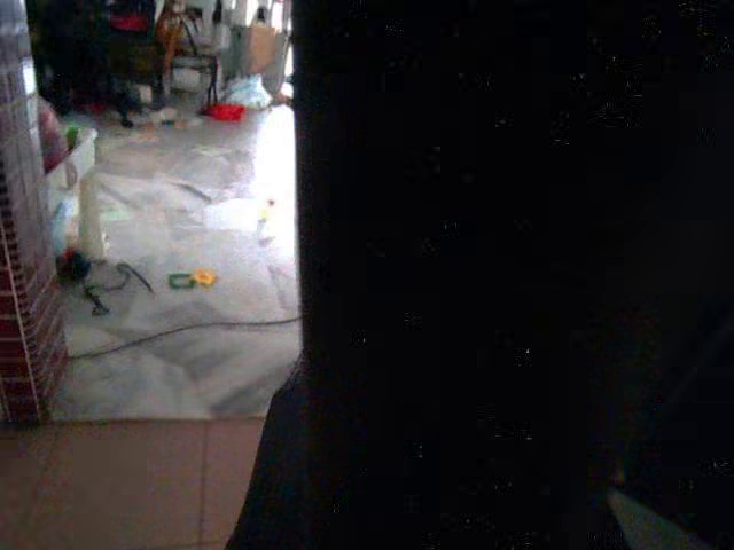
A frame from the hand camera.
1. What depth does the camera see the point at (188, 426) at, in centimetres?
Approx. 100.1 cm.
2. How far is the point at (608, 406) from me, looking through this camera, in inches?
Approx. 2.5 in.
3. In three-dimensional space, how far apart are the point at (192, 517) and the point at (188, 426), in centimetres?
Approx. 20.3 cm.
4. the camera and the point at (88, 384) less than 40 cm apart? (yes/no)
No.
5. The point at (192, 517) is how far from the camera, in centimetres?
Approx. 84.6 cm.
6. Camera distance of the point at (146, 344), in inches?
Approx. 46.1 in.
